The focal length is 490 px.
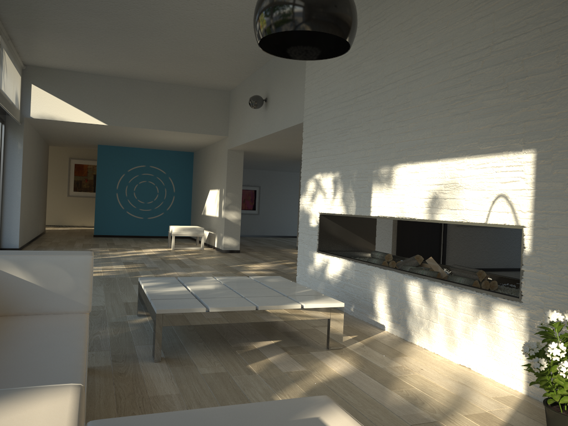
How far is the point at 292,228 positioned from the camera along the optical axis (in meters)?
14.7

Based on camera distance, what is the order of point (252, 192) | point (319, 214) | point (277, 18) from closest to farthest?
point (277, 18) < point (319, 214) < point (252, 192)

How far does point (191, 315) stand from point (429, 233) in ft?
18.3

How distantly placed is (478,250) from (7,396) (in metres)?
8.18

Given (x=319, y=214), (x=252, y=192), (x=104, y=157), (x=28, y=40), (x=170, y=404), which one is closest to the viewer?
(x=170, y=404)

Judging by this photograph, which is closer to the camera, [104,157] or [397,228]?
[397,228]

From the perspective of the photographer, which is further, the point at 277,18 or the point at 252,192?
the point at 252,192

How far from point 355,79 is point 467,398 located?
287cm

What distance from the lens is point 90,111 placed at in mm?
8400

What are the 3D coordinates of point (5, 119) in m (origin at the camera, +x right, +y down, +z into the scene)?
(-4.47, -1.40, 7.89)

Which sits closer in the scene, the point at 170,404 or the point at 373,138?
the point at 170,404

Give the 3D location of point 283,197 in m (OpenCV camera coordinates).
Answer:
(-0.01, -0.26, 14.54)

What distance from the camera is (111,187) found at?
11.8 metres

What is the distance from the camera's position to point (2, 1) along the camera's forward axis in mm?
5430

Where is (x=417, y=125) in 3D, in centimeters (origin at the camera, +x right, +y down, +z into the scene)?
(97, -58, 355)

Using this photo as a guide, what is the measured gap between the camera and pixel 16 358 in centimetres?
169

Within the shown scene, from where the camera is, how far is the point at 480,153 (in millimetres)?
2953

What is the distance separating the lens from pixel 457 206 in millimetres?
3110

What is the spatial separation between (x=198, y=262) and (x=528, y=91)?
5841 mm

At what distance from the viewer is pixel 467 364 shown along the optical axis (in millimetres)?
2971

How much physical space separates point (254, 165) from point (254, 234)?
2490mm

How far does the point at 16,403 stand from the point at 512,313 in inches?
102

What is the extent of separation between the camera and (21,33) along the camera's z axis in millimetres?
6470
